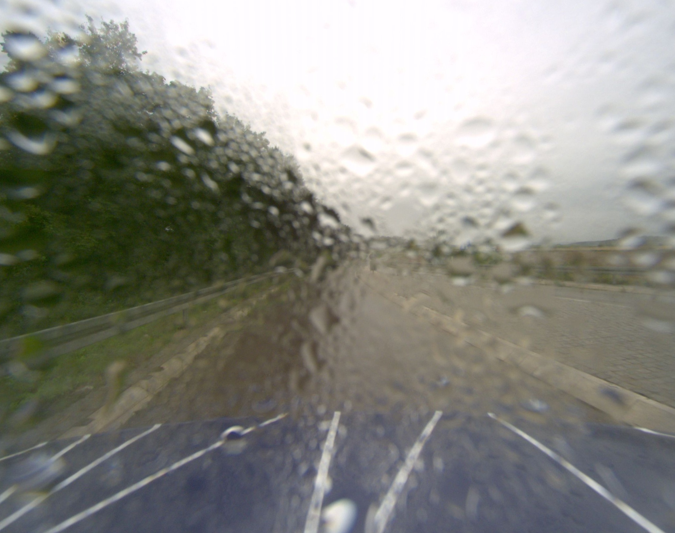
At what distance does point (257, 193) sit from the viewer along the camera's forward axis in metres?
22.1

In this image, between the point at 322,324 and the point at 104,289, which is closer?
the point at 322,324

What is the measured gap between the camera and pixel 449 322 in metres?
6.47

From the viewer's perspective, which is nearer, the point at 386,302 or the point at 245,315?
the point at 245,315

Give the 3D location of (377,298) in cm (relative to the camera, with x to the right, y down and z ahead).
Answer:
(154, 121, 1157)

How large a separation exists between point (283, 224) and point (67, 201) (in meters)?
22.9

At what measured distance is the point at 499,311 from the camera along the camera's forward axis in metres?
7.12

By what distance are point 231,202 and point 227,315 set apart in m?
12.4

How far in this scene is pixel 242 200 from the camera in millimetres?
19826

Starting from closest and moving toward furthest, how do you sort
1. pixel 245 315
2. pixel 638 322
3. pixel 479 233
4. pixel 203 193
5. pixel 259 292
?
1. pixel 638 322
2. pixel 245 315
3. pixel 259 292
4. pixel 203 193
5. pixel 479 233

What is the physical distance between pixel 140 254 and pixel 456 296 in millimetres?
11554

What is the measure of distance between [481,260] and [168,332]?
86.8 ft

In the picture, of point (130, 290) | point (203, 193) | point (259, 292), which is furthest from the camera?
point (203, 193)

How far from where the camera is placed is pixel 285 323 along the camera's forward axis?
7.78 m

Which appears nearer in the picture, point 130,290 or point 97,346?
point 97,346

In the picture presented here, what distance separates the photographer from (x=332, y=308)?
31.9 feet

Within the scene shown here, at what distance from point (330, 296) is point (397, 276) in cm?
853

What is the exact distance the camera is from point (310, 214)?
35856 mm

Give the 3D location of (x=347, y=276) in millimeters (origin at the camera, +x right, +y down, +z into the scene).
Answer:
(743, 820, 24356)

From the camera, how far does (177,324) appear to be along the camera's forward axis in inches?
251

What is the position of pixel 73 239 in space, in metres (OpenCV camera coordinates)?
(-8.10, -0.84, 9.19)

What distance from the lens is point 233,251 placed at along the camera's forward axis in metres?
16.6

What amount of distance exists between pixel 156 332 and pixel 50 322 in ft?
14.7
